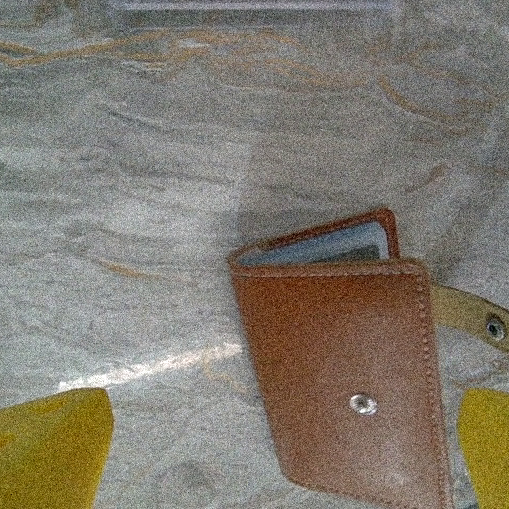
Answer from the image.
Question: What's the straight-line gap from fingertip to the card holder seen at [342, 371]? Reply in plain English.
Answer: Approximately 56 mm.

